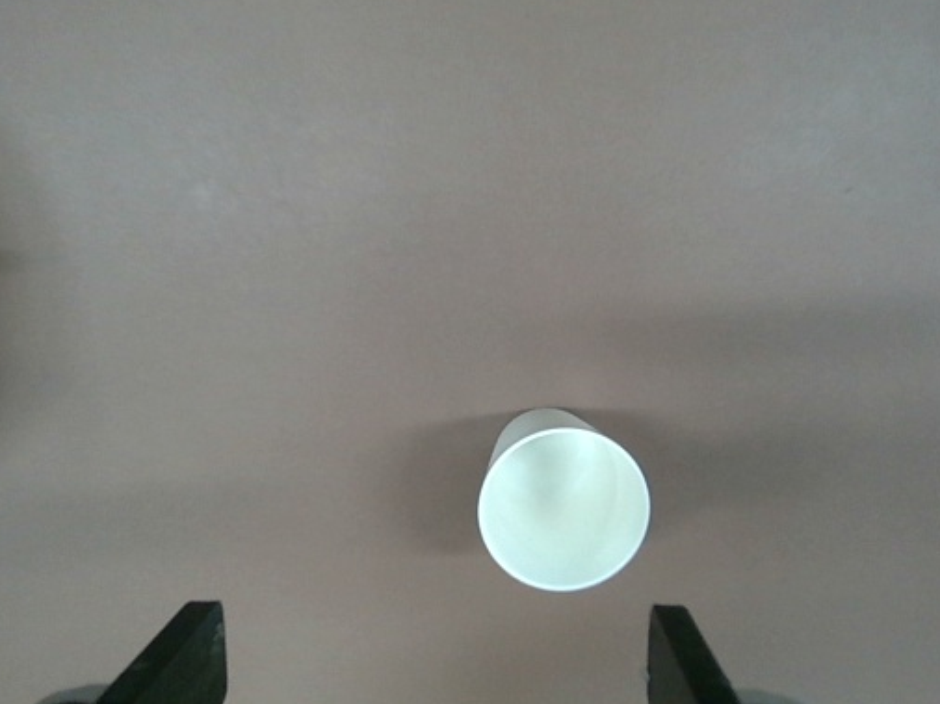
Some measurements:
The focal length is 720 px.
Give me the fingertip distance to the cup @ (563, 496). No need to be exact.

It's 0.25 metres.

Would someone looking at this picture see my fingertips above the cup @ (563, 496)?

No.

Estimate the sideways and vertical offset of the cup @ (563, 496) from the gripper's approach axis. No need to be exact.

It's 0.06 metres right and 0.03 metres down in the gripper's frame.

